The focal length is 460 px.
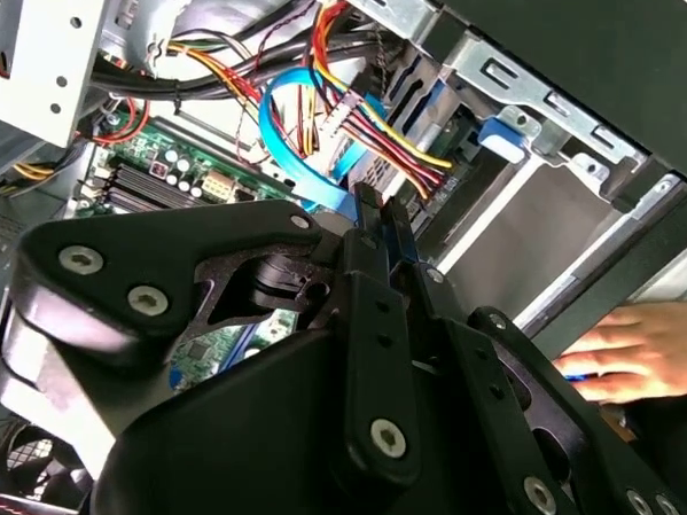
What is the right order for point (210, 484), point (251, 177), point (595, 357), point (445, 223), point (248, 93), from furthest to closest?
point (595, 357)
point (251, 177)
point (248, 93)
point (445, 223)
point (210, 484)

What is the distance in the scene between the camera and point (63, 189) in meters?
0.333

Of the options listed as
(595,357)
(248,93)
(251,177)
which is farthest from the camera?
(595,357)

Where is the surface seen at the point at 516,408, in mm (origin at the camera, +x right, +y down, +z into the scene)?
(32, 28, 85)

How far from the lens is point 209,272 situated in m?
0.091

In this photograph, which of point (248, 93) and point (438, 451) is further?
point (248, 93)

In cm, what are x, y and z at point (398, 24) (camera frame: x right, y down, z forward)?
(1.6, -6.9, 13.2)

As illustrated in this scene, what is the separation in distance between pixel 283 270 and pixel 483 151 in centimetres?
10.1

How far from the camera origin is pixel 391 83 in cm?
26.2

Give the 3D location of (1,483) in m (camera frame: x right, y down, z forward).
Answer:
(-0.229, 0.151, 0.302)

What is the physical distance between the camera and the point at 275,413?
0.228ft

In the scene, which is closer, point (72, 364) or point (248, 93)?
point (72, 364)

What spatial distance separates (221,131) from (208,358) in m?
0.219

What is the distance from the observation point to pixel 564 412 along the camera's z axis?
98 mm

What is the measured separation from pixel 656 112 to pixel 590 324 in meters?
0.090

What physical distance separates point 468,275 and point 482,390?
0.215 metres

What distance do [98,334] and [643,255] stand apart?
0.188 meters

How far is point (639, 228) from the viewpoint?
0.570 ft

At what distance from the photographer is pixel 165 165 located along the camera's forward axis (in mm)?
311

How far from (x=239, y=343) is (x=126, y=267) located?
13.74 inches

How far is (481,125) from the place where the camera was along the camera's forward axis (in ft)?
0.547

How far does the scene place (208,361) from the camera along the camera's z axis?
0.428 m

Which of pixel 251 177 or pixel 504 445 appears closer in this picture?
pixel 504 445
